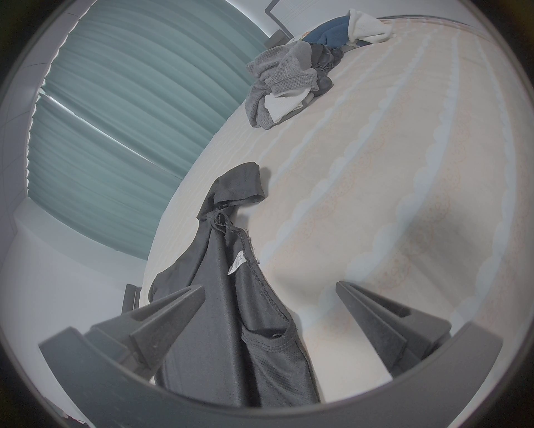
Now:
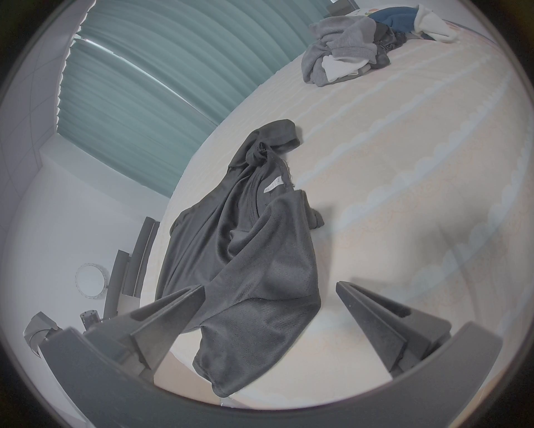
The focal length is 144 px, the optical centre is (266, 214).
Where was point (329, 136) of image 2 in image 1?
[285, 191]
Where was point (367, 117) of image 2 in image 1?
[323, 158]
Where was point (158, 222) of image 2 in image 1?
[139, 288]
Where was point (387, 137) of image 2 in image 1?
[352, 181]
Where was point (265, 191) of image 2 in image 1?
[230, 270]
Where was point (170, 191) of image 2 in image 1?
[146, 253]
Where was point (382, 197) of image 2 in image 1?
[364, 269]
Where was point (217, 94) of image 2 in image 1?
[176, 149]
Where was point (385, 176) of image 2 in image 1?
[362, 238]
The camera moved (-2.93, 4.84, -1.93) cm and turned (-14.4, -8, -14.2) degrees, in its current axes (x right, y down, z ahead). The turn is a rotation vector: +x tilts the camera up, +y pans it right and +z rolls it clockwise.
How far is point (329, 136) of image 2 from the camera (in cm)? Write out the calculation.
Match in image 1: (285, 191)
Lens distortion: too large to triangulate
Estimated depth: about 17.4 cm
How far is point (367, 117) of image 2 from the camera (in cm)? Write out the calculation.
Match in image 1: (323, 158)
Lens distortion: too large to triangulate
Estimated depth: about 14.2 cm
